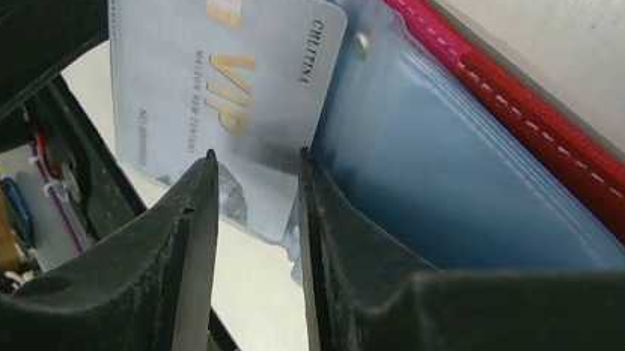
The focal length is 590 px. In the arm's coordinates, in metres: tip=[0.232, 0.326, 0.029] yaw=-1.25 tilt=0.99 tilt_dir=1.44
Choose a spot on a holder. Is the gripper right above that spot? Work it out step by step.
Holder: pixel (520, 112)
Going straight down, the gripper lands at: (266, 166)
Gap right in the image ≈ 0.060 m
Gap up in the image ≈ 0.040 m
Image right, in the arm's axes = (cos(yaw), sin(yaw)) = (cos(-1.25), sin(-1.25)) = (0.315, -0.949)
Image up, in the arm's axes = (-sin(yaw), cos(yaw)) = (0.949, 0.315)
Move = gap right * image right + gap up * image up = 0.060 * (0.315, -0.949) + 0.040 * (0.949, 0.315) = (0.057, -0.044) m
Target = tip + move = (0.232, 0.326) + (0.057, -0.044) = (0.289, 0.282) m
Distance to move = sqrt(0.057^2 + (-0.044)^2) = 0.072 m
Lined up (within 0.02 m)? 0.072 >= 0.02, so no
